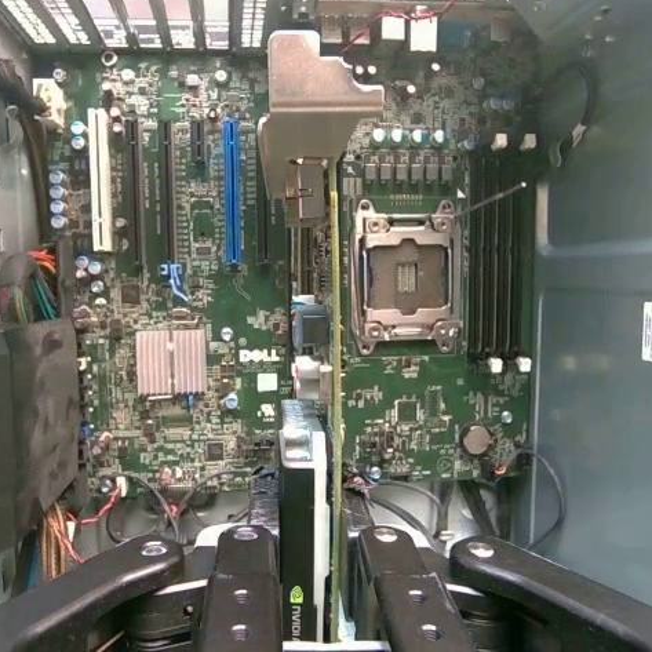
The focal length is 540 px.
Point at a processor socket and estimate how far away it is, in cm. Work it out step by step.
Location: (405, 255)
Edge pixels: (406, 215), (406, 339)
Apparent size = 339 − 215 = 124 px
Actual size ≈ 8.3 cm
Depth = focal length × actual size ÷ apparent size = 540 × 8.3 ÷ 124 = 36.1 cm
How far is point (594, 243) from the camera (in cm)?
31.8
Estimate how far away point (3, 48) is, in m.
0.293
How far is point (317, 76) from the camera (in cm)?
12.0
